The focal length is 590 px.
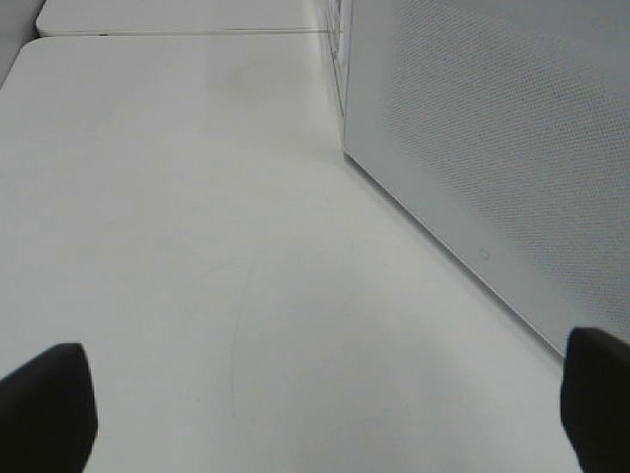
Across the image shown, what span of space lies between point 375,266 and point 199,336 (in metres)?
0.14

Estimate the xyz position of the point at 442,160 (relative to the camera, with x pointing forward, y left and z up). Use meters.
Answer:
(0.422, -0.092, 0.055)

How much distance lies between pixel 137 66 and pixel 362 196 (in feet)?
1.00

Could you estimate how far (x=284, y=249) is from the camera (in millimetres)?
475

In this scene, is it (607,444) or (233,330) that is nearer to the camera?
(607,444)

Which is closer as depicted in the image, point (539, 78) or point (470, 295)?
point (539, 78)

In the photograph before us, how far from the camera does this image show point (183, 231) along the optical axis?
1.596ft

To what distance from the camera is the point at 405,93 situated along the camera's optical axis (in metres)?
0.42

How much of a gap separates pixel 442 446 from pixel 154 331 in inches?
8.27

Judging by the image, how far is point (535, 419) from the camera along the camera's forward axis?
38.4cm

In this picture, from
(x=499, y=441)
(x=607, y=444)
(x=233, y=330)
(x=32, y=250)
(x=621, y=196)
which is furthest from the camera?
(x=32, y=250)

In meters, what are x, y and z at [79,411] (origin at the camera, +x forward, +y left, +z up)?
(0.115, 0.045, -0.033)

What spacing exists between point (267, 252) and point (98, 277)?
5.11 inches

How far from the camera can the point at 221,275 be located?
1.502ft

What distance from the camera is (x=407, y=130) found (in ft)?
1.45

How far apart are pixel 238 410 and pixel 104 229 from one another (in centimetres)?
19.7

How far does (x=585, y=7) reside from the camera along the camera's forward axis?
278 millimetres

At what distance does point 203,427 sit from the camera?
0.38 metres

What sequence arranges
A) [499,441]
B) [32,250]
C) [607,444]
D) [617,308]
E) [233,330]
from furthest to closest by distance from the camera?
[32,250] > [233,330] > [499,441] > [617,308] > [607,444]

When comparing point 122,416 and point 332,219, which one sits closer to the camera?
point 122,416

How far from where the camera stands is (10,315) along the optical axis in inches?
16.98

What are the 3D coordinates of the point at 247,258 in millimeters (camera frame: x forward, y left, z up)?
(468, 54, -17)

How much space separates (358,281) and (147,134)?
0.26 meters
